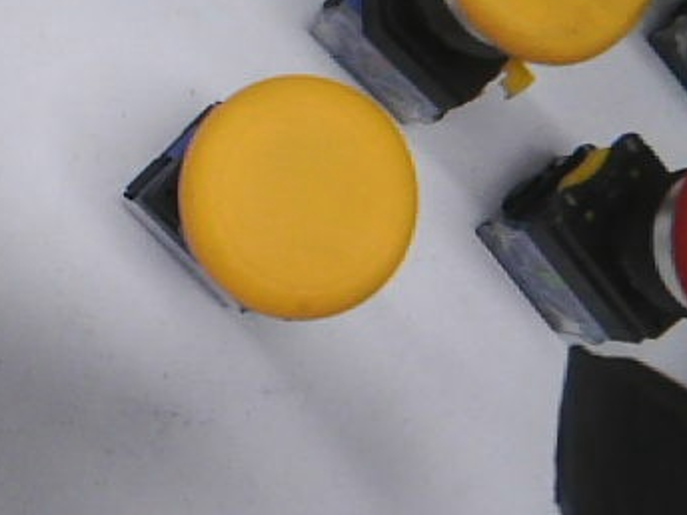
Find the distance between the spot at pixel column 512, row 124 and the camera. Use centimetres. Leave out the unit.
=> 24.4
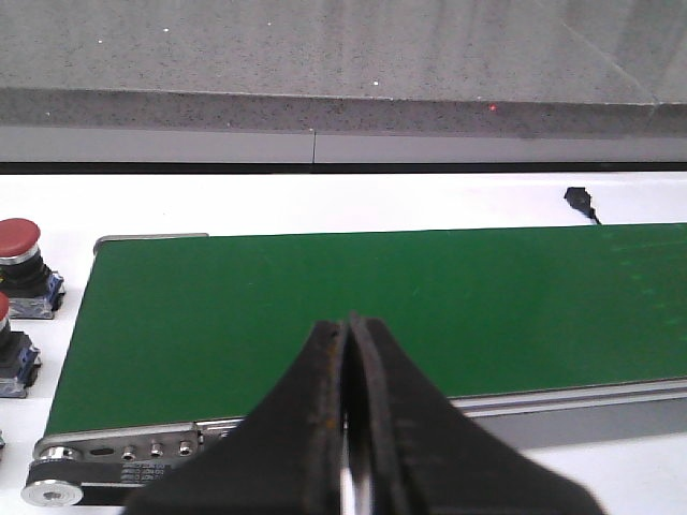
Find the distance between the spot at pixel column 671, row 326 and the camera. Use centimetres. Leave out the unit.
=> 36.3
